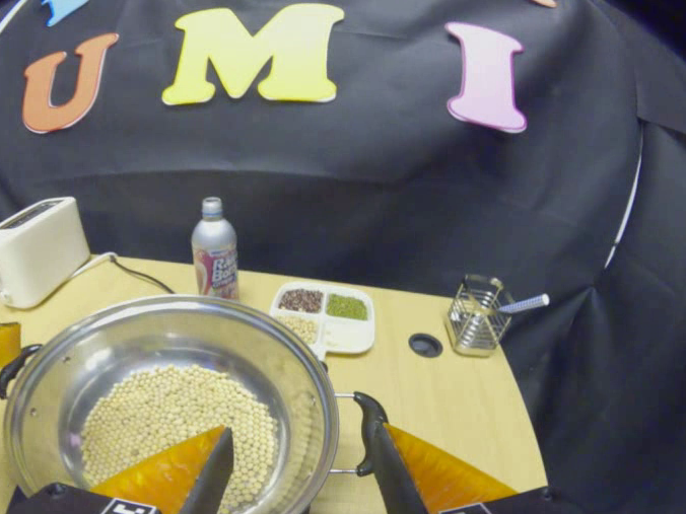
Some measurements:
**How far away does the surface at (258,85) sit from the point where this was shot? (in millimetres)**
Around 558 millimetres

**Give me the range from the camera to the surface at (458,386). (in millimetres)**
Around 390 millimetres

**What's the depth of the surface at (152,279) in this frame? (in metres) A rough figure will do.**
Around 0.54 metres

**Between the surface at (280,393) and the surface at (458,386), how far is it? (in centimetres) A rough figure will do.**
Around 26 centimetres

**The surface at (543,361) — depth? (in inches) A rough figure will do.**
Around 30 inches

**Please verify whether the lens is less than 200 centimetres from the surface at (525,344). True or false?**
True

